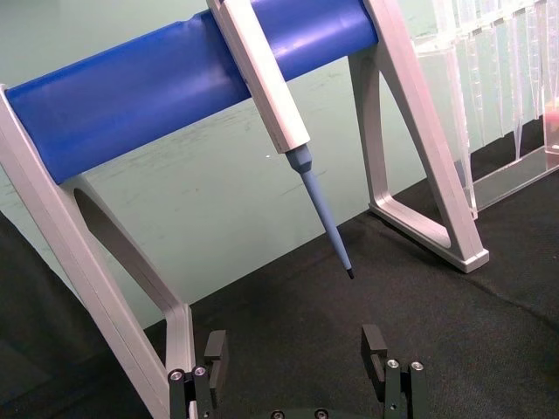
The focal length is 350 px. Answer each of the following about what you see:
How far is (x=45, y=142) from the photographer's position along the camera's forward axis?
0.754 ft

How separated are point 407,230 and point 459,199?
8.8 centimetres

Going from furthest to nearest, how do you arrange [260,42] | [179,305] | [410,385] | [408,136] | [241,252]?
1. [408,136]
2. [241,252]
3. [179,305]
4. [260,42]
5. [410,385]

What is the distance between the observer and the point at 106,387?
0.331 metres

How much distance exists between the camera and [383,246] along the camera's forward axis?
37.0 cm

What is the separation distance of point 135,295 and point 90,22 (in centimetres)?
48.1

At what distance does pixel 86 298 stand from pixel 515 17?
460 millimetres

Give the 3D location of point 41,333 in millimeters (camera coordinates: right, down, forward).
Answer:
(-359, 194, 510)

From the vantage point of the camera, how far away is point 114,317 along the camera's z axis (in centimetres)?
23.4

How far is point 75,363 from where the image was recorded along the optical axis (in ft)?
1.725

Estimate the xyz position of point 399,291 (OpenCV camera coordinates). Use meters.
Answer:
(0.105, 0.077, 0.305)

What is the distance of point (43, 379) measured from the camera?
50.7 cm

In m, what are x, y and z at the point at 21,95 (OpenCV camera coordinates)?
(-0.173, -0.072, 0.227)

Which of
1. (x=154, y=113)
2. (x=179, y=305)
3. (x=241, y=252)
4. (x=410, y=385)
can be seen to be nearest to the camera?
(x=410, y=385)

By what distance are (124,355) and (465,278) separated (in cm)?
27.6

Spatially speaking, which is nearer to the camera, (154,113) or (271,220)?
(154,113)

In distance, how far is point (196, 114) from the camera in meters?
0.255

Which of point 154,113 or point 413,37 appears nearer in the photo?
point 154,113

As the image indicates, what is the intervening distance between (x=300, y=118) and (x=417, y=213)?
213mm

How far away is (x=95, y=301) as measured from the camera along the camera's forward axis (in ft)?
0.761

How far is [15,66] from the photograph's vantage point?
0.523m

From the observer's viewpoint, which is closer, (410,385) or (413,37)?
(410,385)

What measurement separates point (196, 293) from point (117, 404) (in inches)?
15.53
